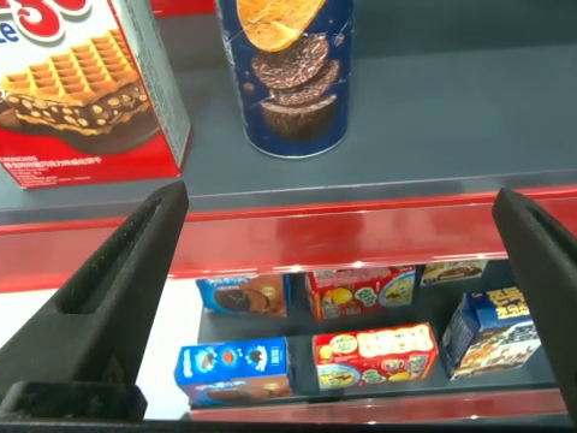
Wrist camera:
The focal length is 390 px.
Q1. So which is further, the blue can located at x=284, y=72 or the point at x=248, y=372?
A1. The point at x=248, y=372

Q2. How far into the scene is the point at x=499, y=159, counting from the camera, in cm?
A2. 21.6 cm

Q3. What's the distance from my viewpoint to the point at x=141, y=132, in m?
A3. 0.215 m

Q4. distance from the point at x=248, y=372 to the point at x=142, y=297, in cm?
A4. 40.7 cm

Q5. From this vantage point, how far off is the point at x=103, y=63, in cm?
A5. 18.6 cm

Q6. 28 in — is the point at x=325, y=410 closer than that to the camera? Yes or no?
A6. Yes

